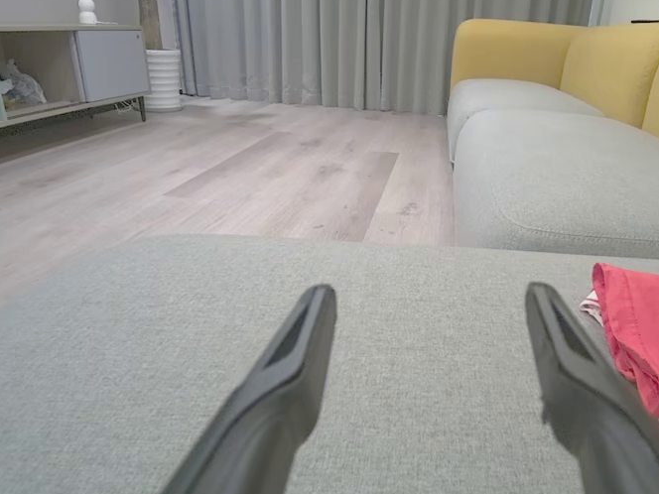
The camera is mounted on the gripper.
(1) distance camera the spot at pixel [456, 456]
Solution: Approximately 22 centimetres
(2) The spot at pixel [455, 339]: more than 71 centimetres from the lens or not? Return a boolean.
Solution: False
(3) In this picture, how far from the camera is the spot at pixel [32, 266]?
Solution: Approximately 128 centimetres
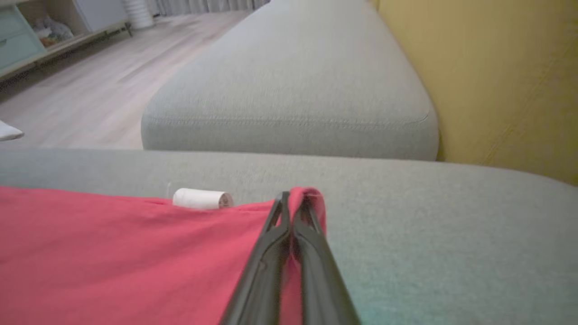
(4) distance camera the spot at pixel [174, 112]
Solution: Approximately 39 centimetres
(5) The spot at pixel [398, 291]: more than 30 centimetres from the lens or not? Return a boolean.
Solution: False
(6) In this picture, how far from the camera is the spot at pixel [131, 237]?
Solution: Approximately 16 centimetres
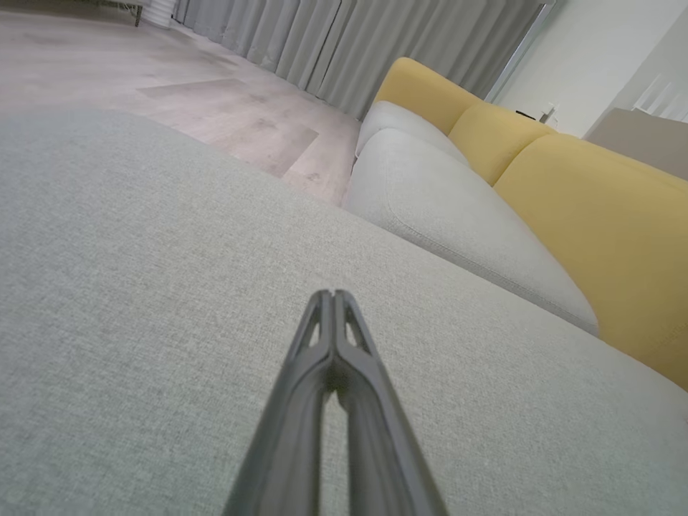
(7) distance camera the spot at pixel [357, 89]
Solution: Approximately 335 centimetres
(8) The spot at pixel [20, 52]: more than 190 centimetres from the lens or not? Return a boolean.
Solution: False
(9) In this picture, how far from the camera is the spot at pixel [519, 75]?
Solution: Approximately 282 centimetres
